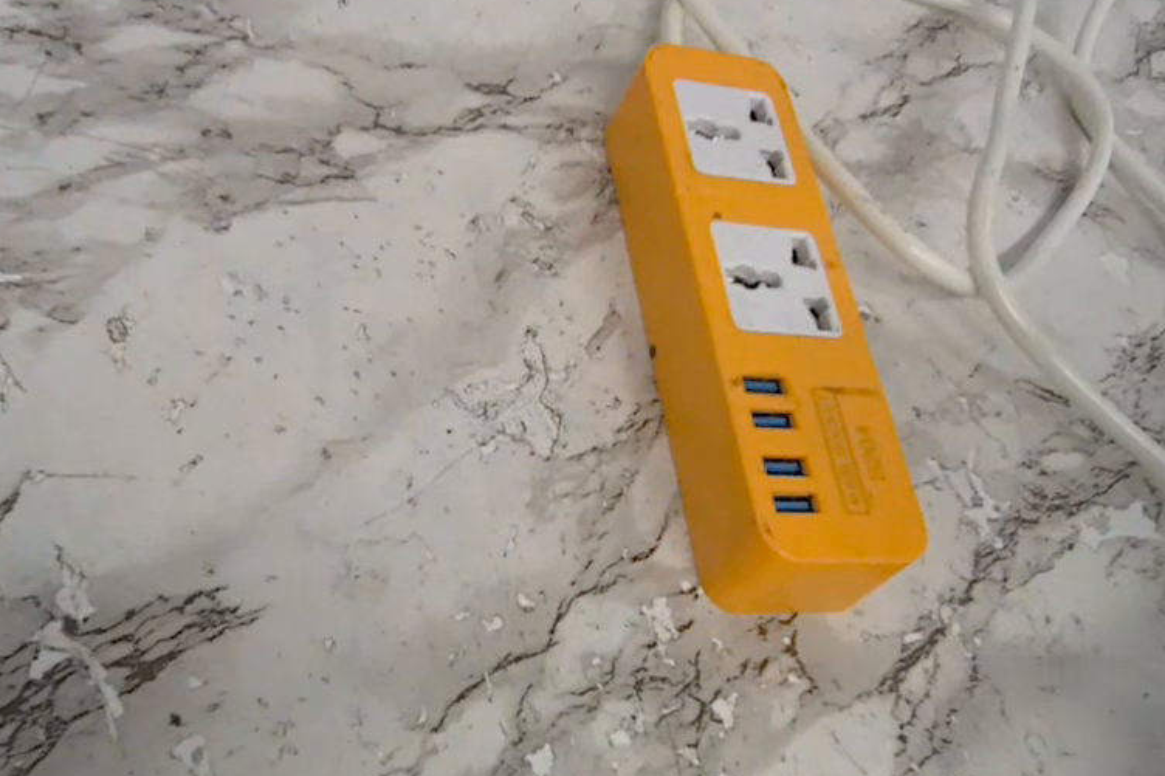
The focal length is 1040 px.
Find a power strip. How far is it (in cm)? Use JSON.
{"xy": [797, 490], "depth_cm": 25.3}
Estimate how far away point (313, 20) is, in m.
0.317
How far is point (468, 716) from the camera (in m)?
0.236
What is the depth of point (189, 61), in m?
0.296
